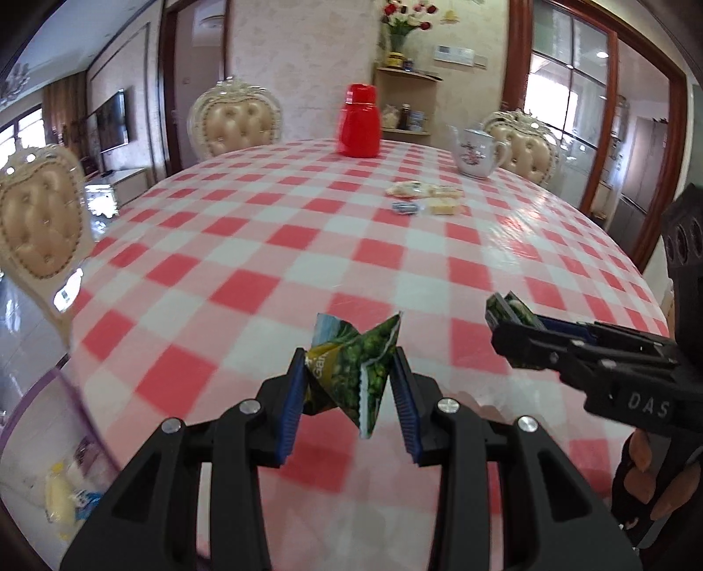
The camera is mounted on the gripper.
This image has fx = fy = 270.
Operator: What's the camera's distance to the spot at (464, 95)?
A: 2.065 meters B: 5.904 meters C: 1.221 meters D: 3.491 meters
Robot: C: 1.221 meters
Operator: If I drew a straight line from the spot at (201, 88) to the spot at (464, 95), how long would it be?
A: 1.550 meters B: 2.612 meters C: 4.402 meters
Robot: B: 2.612 meters
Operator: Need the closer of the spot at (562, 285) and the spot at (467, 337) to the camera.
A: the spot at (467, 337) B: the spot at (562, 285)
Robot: A: the spot at (467, 337)
